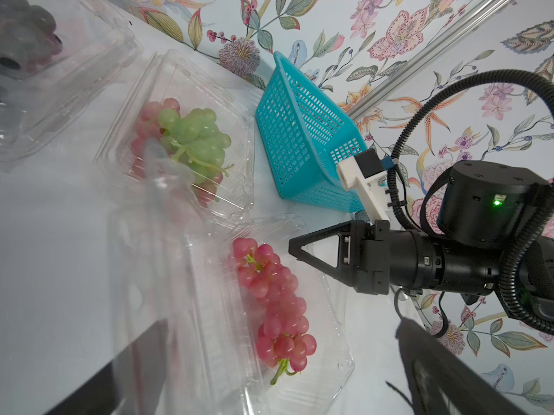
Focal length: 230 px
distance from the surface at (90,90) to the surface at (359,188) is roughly 29.2 cm
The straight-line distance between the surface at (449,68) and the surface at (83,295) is 89.9 cm.
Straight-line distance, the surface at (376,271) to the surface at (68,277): 23.4 cm.
